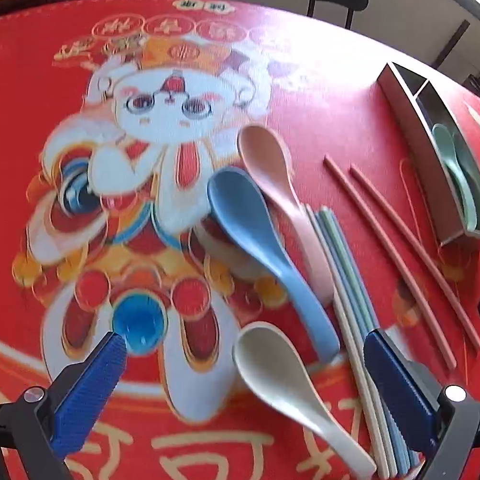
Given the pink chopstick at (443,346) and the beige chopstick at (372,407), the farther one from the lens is the pink chopstick.
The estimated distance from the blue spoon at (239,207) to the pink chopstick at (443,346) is 20.5 cm.
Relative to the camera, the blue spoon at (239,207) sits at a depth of 19.7 cm.
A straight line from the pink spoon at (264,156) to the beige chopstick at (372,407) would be 20.2 cm long.
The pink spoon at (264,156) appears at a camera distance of 21.9 cm.
